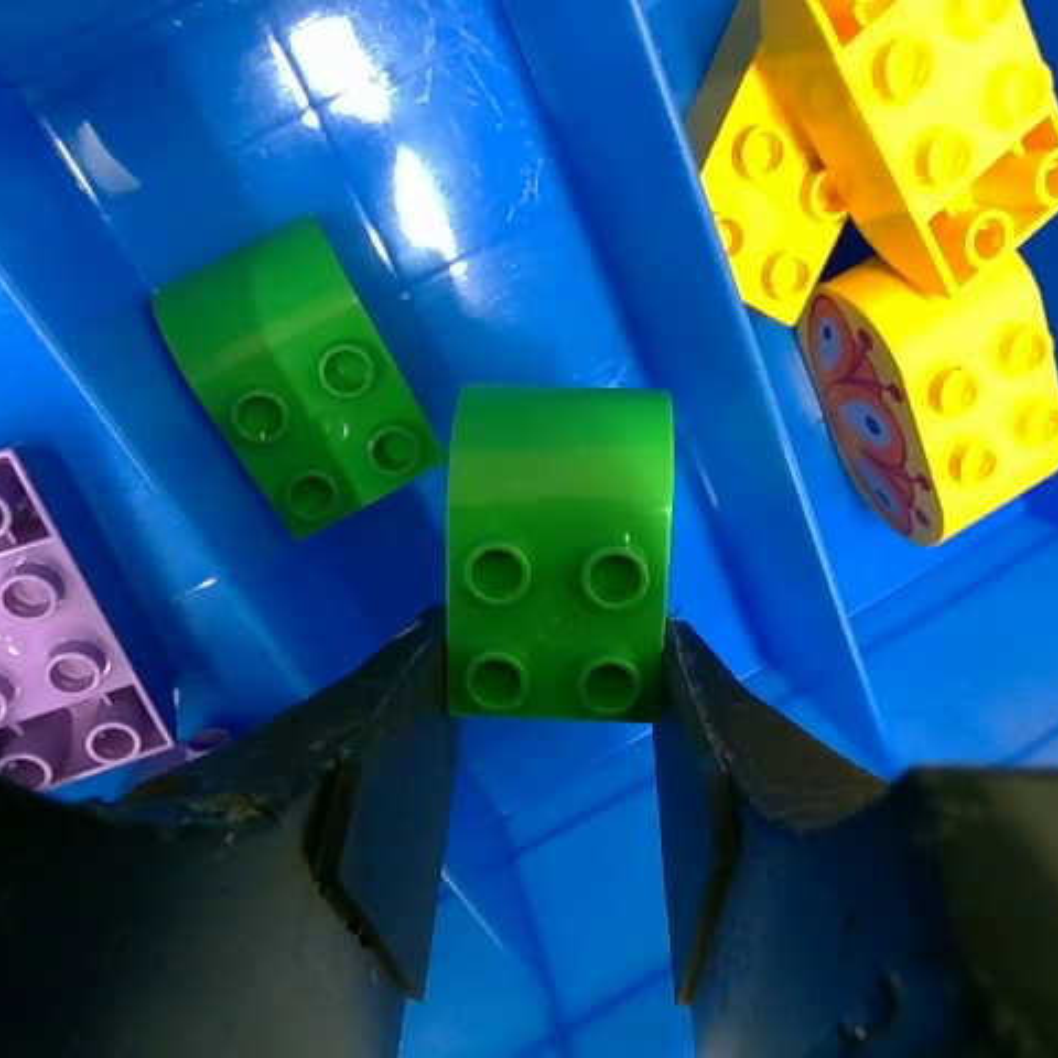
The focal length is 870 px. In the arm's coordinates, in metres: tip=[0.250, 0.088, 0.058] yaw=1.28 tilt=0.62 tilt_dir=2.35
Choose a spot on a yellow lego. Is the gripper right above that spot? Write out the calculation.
Yellow lego: at (940, 386)
Spot straight below the gripper: (555, 633)
Offset right in the image ≈ 0.077 m
Offset up in the image ≈ 0.038 m
Image right, in the arm's axes = (cos(yaw), sin(yaw)) = (cos(1.28), sin(1.28)) = (0.287, 0.958)
Image up, in the arm's axes = (-sin(yaw), cos(yaw)) = (-0.958, 0.287)
Move = offset right × image right + offset up × image up = 0.077 × (0.287, 0.958) + 0.038 × (-0.958, 0.287) = (-0.014, 0.085) m
Target = tip + move = (0.250, 0.088) + (-0.014, 0.085) = (0.236, 0.173) m
Distance to move = √((-0.014)² + 0.085²) = 0.086 m
Lined up (within 0.02 m)? 0.086 ≥ 0.02, so no
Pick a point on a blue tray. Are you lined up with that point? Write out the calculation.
Blue tray: at (486, 153)
Spot straight below the gripper: (555, 633)
Offset right in the image ≈ -0.001 m
Offset up in the image ≈ 0.079 m
Image right, in the arm's axes = (cos(yaw), sin(yaw)) = (cos(1.28), sin(1.28)) = (0.287, 0.958)
Image up, in the arm's axes = (-sin(yaw), cos(yaw)) = (-0.958, 0.287)
Move = offset right × image right + offset up × image up = -0.001 × (0.287, 0.958) + 0.079 × (-0.958, 0.287) = (-0.076, 0.022) m
Target = tip + move = (0.250, 0.088) + (-0.076, 0.022) = (0.174, 0.110) m
Distance to move = √((-0.076)² + 0.022²) = 0.079 m
Lined up (within 0.02 m)? 0.079 ≥ 0.02, so no
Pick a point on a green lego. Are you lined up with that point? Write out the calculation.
Green lego: at (278, 351)
Spot straight below the gripper: (555, 633)
Offset right in the image ≈ -0.040 m
Offset up in the image ≈ 0.046 m
Image right, in the arm's axes = (cos(yaw), sin(yaw)) = (cos(1.28), sin(1.28)) = (0.287, 0.958)
Image up, in the arm's axes = (-sin(yaw), cos(yaw)) = (-0.958, 0.287)
Move = offset right × image right + offset up × image up = -0.040 × (0.287, 0.958) + 0.046 × (-0.958, 0.287) = (-0.056, -0.025) m
Target = tip + move = (0.250, 0.088) + (-0.056, -0.025) = (0.194, 0.063) m
Distance to move = √((-0.056)² + (-0.025)²) = 0.061 m
Lined up (within 0.02 m)? 0.061 ≥ 0.02, so no
